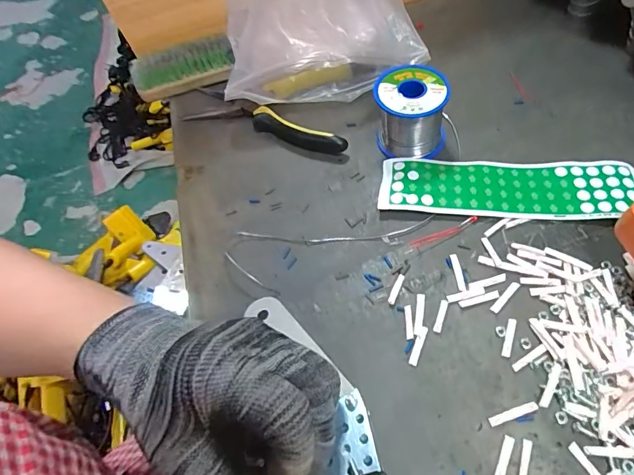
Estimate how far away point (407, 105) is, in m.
0.363
